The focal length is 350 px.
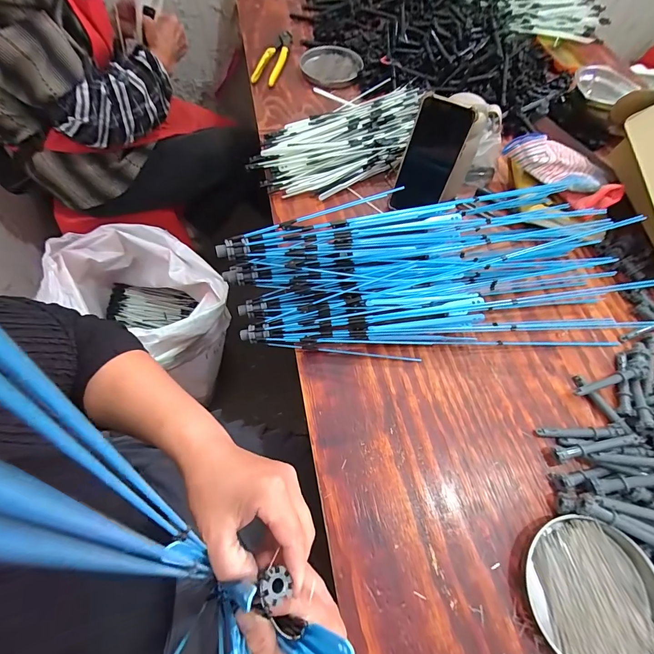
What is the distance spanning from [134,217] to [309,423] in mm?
765

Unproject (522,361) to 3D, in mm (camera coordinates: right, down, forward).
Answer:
(262, 47, 467)

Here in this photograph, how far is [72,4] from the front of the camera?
57.9cm

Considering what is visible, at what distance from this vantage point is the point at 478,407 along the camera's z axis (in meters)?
0.434

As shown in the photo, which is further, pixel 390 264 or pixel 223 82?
pixel 223 82

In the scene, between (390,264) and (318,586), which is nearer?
(318,586)

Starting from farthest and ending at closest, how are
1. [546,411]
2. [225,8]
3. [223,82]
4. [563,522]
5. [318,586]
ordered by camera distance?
1. [223,82]
2. [225,8]
3. [546,411]
4. [563,522]
5. [318,586]

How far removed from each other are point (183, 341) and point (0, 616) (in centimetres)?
62.7

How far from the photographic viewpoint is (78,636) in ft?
0.627

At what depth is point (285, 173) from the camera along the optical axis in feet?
1.869

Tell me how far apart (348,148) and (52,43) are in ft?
1.599

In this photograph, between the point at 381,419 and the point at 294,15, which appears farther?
the point at 294,15

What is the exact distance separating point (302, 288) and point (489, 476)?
0.314 meters

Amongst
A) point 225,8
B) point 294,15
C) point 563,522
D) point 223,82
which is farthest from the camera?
point 223,82

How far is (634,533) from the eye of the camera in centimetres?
35.1

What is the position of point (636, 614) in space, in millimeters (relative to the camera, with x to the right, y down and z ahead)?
(299, 278, 337)

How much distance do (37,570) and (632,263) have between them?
2.456ft

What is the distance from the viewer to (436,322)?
0.440 m

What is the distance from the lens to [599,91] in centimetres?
70.5

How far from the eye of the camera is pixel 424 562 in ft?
1.180

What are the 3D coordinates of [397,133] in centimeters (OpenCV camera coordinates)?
(12.2, -33.4, 60.0)

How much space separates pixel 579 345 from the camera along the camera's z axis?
0.484m

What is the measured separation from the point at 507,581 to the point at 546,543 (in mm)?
57
